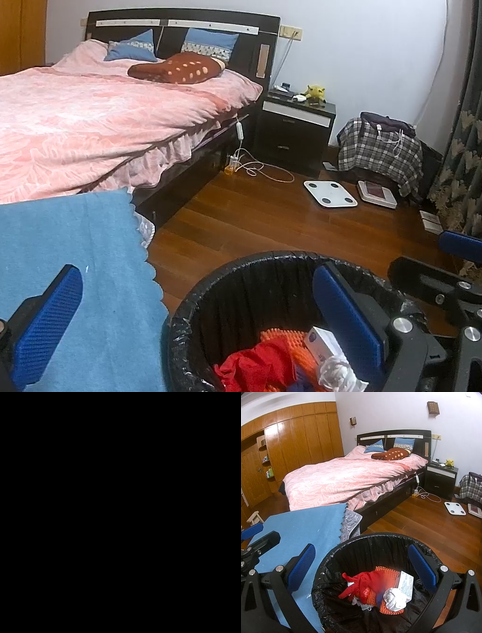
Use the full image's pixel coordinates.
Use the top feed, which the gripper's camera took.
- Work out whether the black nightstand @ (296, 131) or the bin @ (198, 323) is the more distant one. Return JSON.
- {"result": "black nightstand"}
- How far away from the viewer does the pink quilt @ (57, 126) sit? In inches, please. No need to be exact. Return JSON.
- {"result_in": 27}
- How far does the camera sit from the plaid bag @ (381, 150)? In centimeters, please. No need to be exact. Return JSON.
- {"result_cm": 175}
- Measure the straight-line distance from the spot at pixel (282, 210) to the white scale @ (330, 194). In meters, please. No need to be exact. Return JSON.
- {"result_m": 0.40}
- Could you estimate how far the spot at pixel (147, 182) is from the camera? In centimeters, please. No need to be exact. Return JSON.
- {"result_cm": 98}
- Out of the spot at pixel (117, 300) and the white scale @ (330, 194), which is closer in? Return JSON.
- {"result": "spot at pixel (117, 300)"}
